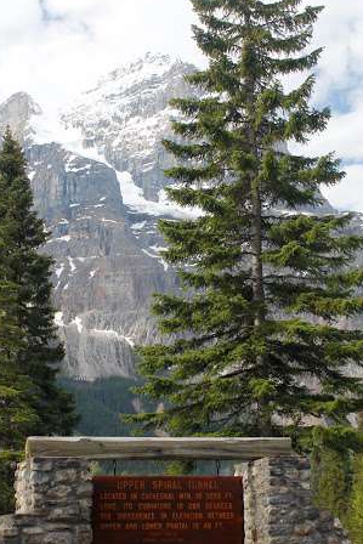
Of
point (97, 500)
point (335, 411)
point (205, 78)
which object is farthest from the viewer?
point (205, 78)

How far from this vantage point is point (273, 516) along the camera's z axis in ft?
38.0

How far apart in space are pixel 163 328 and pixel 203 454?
782 cm

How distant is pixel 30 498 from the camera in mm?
10618

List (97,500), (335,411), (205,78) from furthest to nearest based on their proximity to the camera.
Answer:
1. (205,78)
2. (335,411)
3. (97,500)

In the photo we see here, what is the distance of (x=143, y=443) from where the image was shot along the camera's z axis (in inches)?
445

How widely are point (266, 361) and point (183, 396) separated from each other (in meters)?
2.06

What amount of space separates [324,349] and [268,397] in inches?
68.2

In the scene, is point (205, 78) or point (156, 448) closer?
point (156, 448)

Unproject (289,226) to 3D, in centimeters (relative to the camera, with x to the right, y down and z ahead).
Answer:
(250, -104, 1902)

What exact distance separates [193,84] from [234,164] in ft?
9.19

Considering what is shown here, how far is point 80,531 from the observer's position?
1068 cm

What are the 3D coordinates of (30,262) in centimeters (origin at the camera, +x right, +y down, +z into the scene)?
(-556, -34, 2983)

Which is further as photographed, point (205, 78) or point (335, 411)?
point (205, 78)

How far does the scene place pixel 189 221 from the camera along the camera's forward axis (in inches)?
826

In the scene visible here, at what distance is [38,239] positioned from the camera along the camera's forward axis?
30666mm

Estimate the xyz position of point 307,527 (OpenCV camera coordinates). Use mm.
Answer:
(1846, 3728, 11720)

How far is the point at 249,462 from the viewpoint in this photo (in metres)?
12.1

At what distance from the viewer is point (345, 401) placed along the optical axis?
17.6 metres

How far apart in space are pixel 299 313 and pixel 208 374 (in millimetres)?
2570

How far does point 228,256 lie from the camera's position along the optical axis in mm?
19544

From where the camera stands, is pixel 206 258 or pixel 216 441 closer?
pixel 216 441

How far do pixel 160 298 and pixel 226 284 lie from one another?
1.59m
